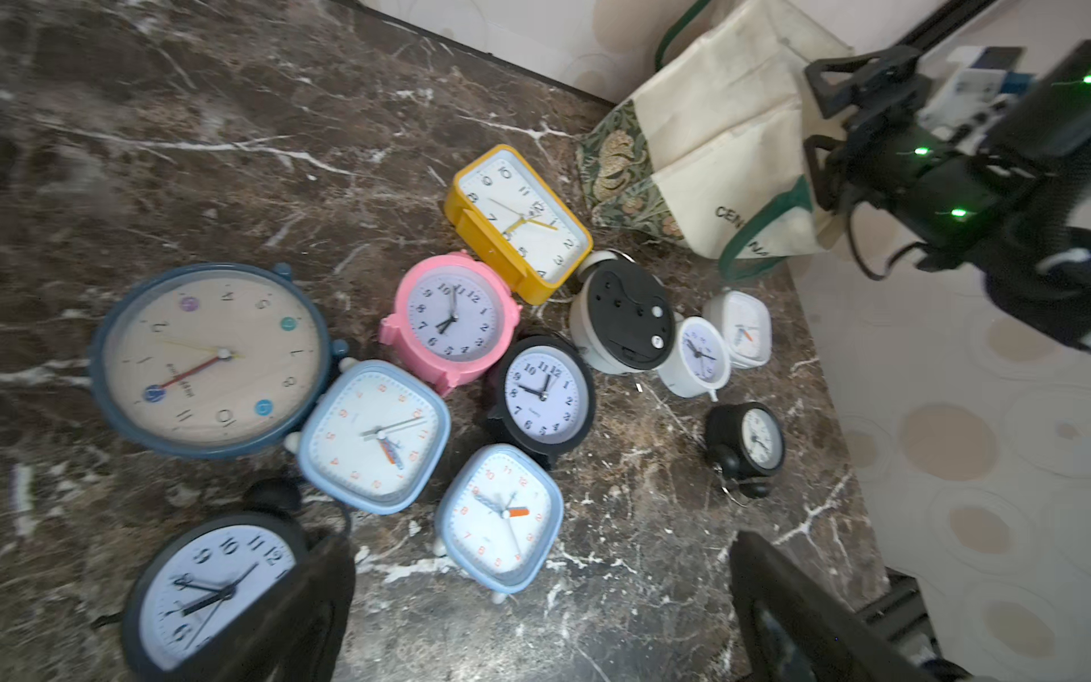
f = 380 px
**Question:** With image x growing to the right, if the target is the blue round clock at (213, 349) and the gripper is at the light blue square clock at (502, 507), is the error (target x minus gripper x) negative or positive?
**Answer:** negative

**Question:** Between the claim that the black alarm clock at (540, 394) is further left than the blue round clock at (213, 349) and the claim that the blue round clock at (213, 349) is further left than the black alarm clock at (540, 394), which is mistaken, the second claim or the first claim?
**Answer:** the first claim

